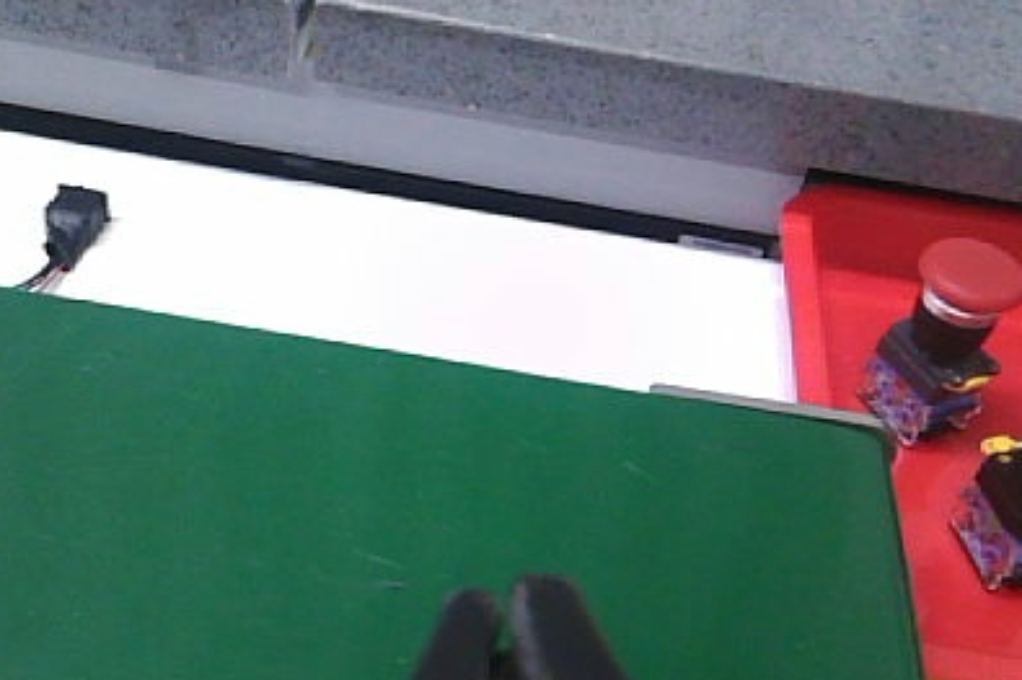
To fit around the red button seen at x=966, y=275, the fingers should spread 4 cm.
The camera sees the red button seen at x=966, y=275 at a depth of 45 cm.
